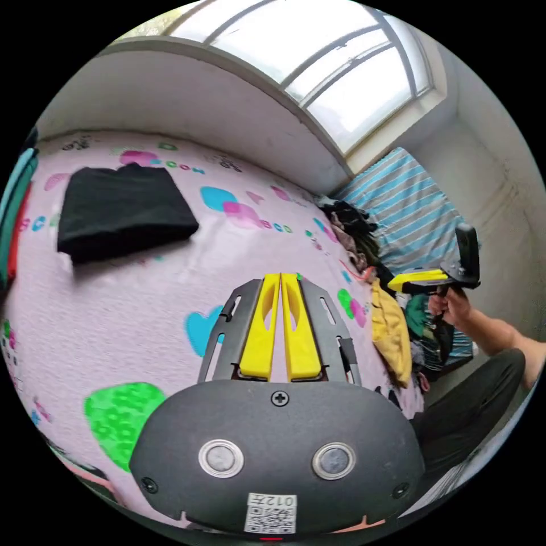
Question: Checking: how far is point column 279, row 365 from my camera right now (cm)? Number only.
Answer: 30.4

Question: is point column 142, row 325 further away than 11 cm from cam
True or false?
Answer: True

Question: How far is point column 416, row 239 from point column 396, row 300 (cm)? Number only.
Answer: 58.6

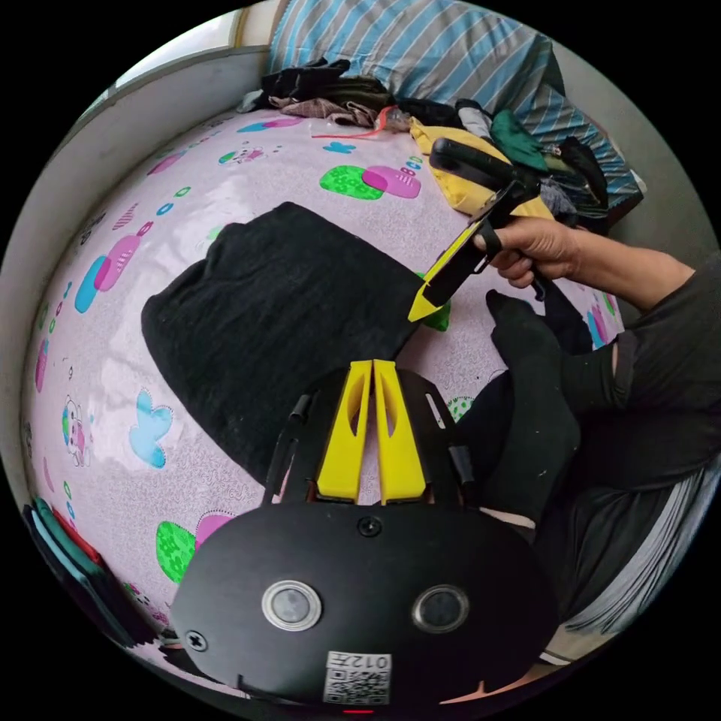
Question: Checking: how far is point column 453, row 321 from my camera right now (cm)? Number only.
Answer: 30.8

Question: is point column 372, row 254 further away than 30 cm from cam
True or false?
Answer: False

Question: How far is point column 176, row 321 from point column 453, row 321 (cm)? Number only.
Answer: 36.8

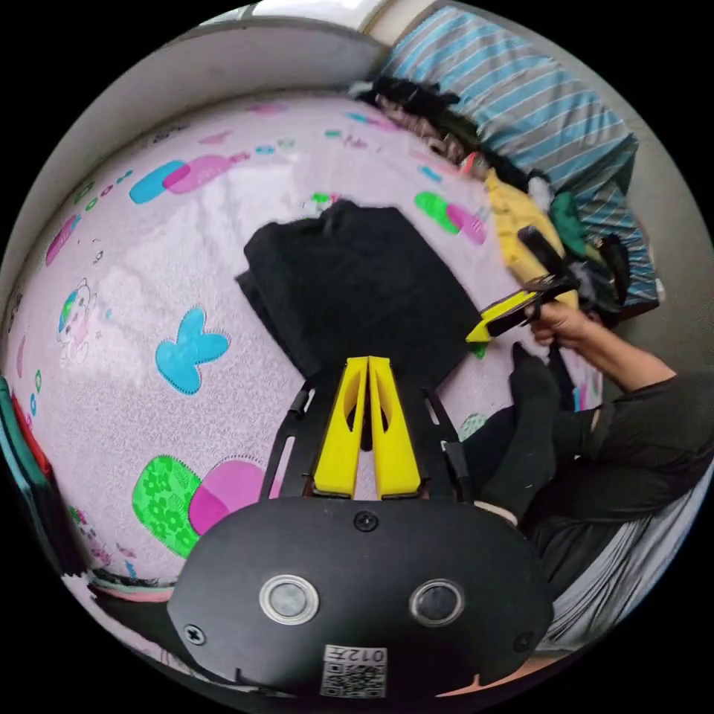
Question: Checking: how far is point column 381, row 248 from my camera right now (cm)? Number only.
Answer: 26.8

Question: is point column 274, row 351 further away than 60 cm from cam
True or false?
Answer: False

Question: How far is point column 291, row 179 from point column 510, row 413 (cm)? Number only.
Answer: 61.7

